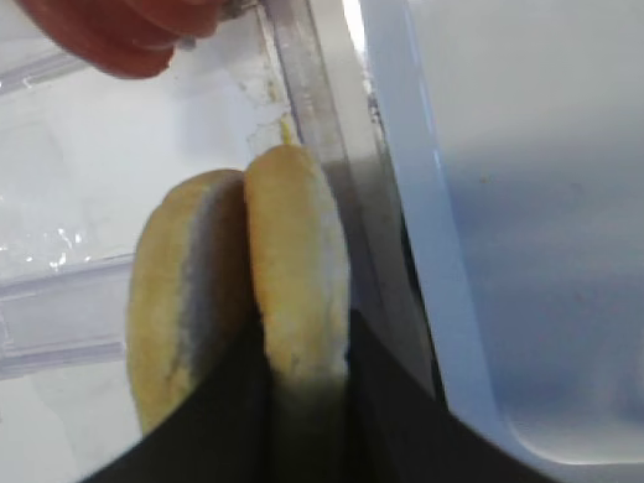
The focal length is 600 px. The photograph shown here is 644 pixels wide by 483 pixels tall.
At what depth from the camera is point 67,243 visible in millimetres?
219

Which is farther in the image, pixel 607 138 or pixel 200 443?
pixel 607 138

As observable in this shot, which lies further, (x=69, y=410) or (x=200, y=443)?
(x=69, y=410)

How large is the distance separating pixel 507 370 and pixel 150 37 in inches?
5.27

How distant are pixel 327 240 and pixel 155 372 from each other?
38mm

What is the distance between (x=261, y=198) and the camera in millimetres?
111

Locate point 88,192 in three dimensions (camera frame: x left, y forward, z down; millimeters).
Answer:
(82, 210, -17)

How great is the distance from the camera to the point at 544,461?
0.600 feet

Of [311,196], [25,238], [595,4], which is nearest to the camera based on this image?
[311,196]

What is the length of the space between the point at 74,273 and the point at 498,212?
15.0 cm

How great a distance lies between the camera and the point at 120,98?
0.646ft

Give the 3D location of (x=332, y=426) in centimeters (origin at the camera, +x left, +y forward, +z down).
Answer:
(-0.2, 10.2, 3.0)

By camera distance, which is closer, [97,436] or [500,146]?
[500,146]

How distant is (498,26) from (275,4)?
0.205 feet

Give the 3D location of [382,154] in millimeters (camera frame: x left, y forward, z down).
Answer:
(-17, 174, -25)

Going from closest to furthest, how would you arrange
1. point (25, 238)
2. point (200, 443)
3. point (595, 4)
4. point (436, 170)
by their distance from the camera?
1. point (200, 443)
2. point (595, 4)
3. point (436, 170)
4. point (25, 238)

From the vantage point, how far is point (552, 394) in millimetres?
177

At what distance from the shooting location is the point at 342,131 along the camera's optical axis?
0.580 ft

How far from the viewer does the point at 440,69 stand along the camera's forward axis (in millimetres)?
163

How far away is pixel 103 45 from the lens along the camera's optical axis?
146 millimetres

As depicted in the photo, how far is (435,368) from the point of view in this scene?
0.597 ft

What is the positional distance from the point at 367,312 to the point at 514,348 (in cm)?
4.3

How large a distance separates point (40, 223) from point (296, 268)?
0.154 m
